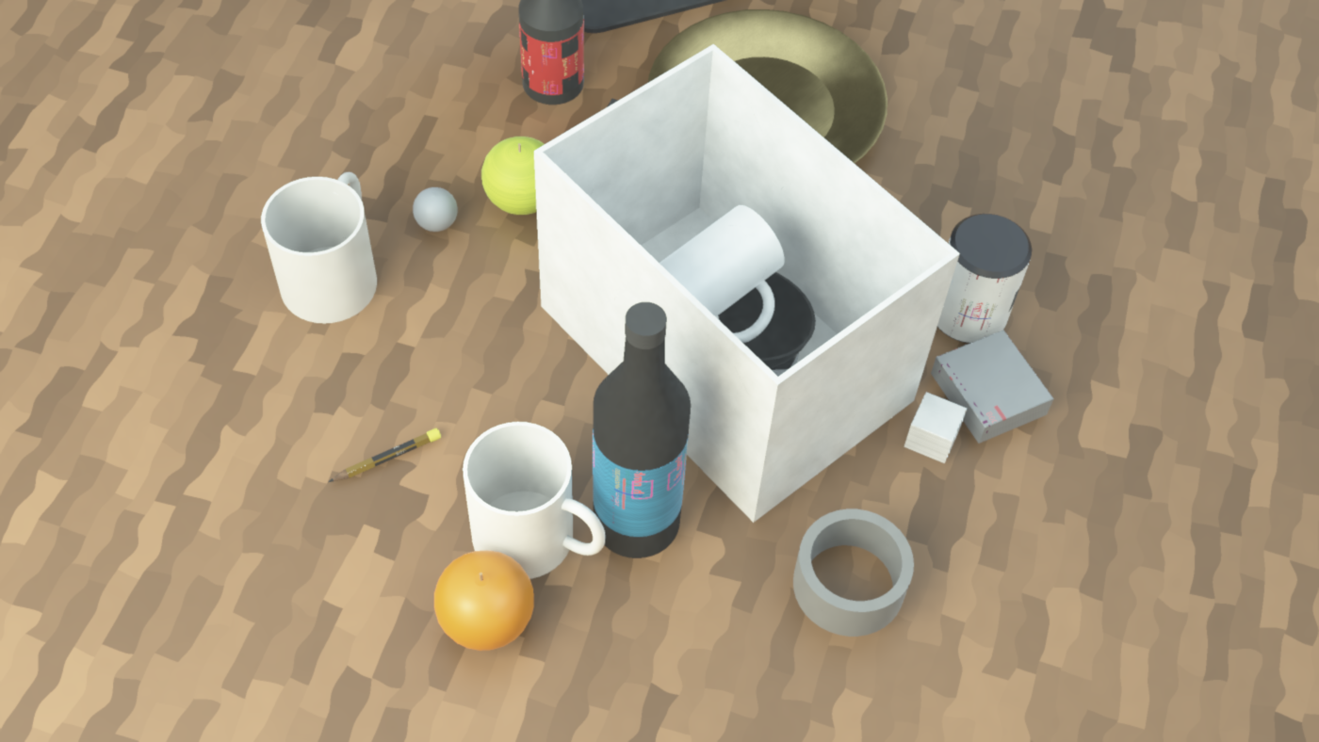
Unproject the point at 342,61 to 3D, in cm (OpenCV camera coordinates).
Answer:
(-33.4, -32.7, 167.4)

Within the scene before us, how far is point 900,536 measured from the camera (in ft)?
4.357

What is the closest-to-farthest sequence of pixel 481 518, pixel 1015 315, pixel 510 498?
pixel 481 518 → pixel 510 498 → pixel 1015 315

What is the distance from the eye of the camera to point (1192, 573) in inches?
54.01

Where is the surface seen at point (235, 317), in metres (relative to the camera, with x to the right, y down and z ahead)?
(-0.398, -0.050, 1.487)

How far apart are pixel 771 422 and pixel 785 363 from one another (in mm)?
211

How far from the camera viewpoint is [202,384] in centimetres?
144.4

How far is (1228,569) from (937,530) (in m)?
0.252

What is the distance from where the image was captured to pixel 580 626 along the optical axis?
132.5 cm

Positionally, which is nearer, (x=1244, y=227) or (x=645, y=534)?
(x=645, y=534)

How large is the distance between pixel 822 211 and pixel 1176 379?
381 millimetres

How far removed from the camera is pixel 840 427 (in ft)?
4.502

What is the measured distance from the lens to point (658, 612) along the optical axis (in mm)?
1334

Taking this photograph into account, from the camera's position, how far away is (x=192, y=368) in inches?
57.23

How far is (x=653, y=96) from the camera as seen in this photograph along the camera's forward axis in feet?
4.532

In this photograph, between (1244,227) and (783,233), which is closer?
(783,233)

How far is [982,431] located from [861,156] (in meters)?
0.332
